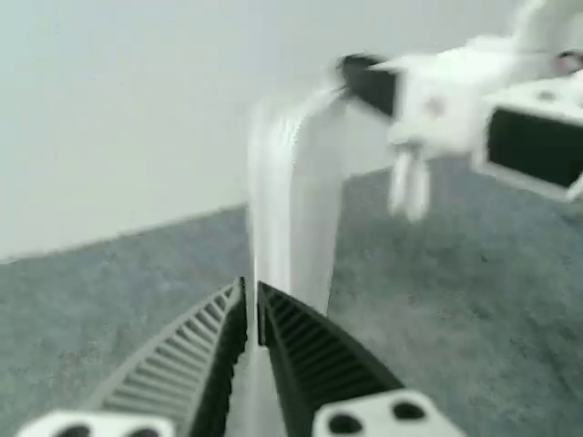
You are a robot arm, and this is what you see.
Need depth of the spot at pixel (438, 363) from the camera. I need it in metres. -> 0.322
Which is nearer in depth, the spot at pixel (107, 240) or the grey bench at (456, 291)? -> grey bench at (456, 291)
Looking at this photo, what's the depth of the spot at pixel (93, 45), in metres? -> 0.415
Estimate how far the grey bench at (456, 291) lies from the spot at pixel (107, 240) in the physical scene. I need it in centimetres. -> 40.4
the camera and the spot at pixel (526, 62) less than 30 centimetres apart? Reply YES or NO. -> YES
